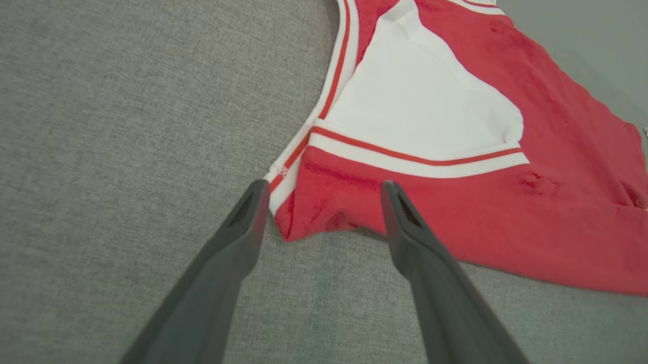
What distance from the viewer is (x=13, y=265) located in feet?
0.313

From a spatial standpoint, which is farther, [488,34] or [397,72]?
[488,34]

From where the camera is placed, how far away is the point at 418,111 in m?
0.181

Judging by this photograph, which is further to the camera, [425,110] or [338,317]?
[425,110]

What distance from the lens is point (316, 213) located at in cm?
13.3

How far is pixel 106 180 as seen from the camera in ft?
0.367

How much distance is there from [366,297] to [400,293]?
2.1 cm

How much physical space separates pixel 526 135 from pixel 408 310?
0.571ft

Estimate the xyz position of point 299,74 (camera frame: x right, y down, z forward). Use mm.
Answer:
(-14, -61, 159)

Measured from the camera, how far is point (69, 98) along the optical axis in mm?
112

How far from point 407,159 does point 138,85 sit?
0.465ft

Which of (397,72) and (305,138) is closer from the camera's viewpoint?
(305,138)

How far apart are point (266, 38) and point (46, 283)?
0.150m

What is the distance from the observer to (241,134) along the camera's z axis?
138 mm

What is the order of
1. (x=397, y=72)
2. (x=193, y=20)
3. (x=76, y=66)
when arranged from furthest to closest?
(x=397, y=72)
(x=193, y=20)
(x=76, y=66)

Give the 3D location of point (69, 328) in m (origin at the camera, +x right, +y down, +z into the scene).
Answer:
(-0.095, 0.055, 0.100)

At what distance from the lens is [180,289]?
6.4cm

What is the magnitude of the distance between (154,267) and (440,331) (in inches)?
4.27

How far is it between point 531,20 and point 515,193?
288 millimetres

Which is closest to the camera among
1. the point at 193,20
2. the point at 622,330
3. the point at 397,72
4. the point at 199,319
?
the point at 199,319

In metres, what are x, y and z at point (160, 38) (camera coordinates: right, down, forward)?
(-0.080, -0.071, 0.132)

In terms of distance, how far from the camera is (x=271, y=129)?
5.69 inches

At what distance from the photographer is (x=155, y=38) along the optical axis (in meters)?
0.131
